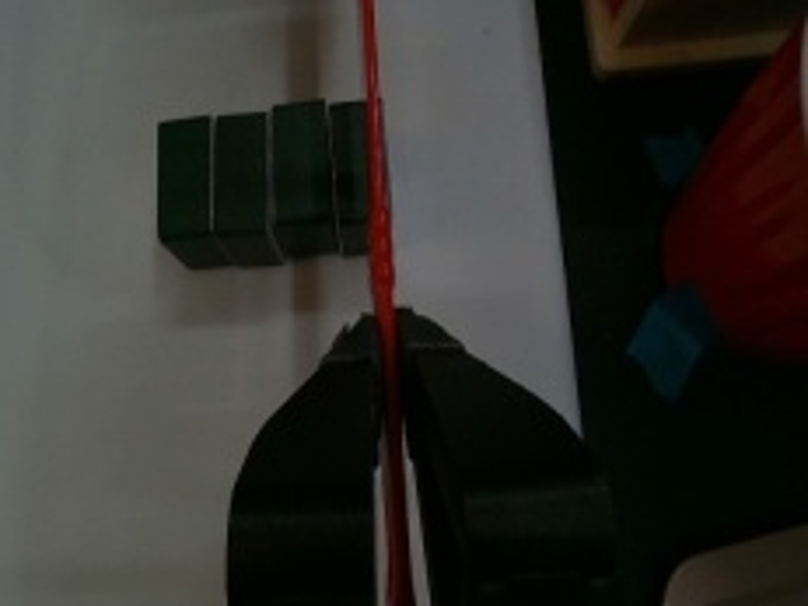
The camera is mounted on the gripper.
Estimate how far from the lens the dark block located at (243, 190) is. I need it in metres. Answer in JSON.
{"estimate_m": 0.197}

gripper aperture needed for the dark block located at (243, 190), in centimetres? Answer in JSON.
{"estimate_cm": 2.0}

